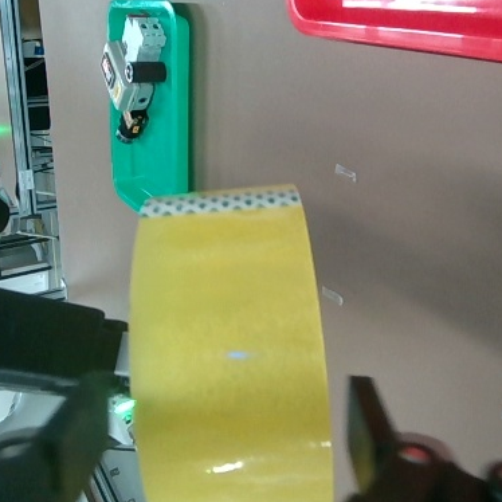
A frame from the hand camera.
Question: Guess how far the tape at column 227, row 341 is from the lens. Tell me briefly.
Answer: Estimated at 5.7 inches.

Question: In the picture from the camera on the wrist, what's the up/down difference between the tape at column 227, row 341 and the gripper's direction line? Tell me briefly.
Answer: 1.0 inches up.

